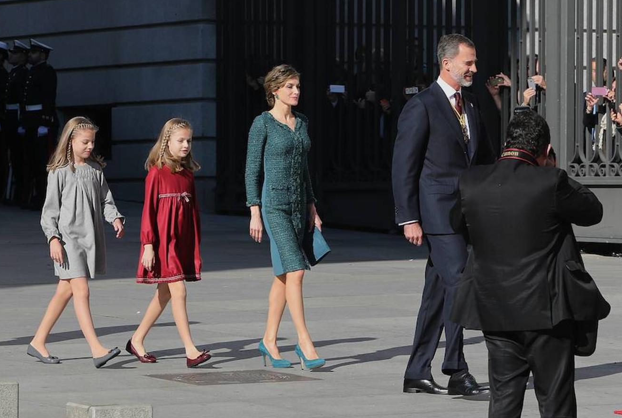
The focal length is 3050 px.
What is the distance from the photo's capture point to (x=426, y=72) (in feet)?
123

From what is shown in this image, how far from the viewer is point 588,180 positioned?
32.4m

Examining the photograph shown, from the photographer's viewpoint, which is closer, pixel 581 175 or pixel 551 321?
pixel 551 321

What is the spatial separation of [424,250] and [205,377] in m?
17.6

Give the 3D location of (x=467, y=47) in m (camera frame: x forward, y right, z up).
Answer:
(16.14, 0.83, 0.85)

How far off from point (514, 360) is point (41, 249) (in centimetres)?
2177

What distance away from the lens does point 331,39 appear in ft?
132

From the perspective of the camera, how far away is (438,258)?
16016 mm

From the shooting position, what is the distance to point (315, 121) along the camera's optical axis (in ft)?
132

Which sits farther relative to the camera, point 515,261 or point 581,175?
point 581,175

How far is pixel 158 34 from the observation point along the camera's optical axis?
143 ft

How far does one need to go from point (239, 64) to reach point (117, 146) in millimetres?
3648

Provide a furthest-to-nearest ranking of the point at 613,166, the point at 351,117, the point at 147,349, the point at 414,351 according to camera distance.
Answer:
the point at 351,117, the point at 613,166, the point at 147,349, the point at 414,351

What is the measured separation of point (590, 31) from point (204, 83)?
10871 millimetres

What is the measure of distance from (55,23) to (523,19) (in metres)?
14.7

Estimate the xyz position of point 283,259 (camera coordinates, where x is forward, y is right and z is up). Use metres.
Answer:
(17.73, -0.16, -0.29)

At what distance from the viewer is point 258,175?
17.9 metres

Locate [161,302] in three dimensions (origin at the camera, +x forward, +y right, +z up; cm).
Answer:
(1830, -90, -56)

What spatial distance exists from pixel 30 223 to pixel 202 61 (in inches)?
176

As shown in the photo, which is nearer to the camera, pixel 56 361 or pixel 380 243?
pixel 56 361

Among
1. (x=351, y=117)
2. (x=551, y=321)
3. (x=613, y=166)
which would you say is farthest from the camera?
(x=351, y=117)

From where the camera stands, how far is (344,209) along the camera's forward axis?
40.0 meters

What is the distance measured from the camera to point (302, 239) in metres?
18.1
